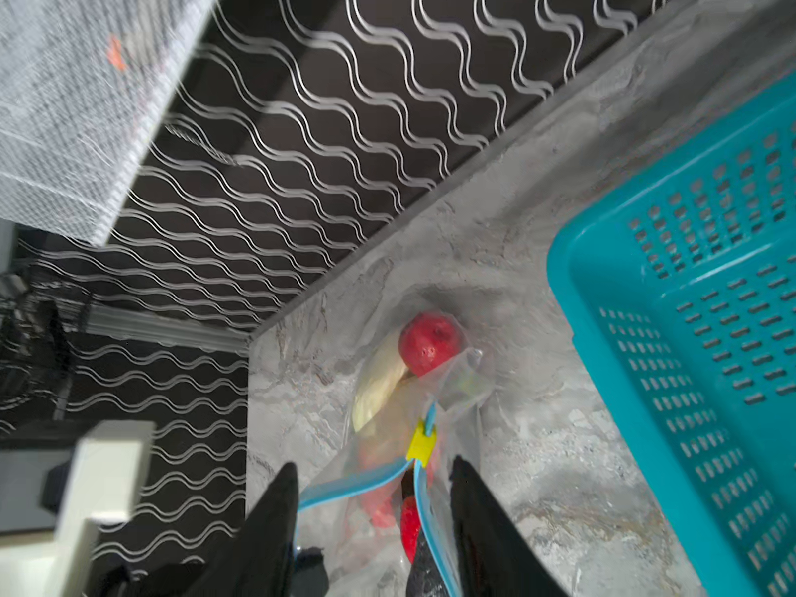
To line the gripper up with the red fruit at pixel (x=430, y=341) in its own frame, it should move 5.7 centimeters to the right and 10.3 centimeters down.
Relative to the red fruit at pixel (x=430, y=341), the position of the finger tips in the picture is lower.
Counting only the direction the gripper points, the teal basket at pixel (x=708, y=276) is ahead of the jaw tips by 14.7 centimeters.
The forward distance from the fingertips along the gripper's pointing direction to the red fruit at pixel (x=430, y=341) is 21.1 centimeters.
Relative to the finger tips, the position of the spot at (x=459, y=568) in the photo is lower.
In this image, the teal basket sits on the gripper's right.
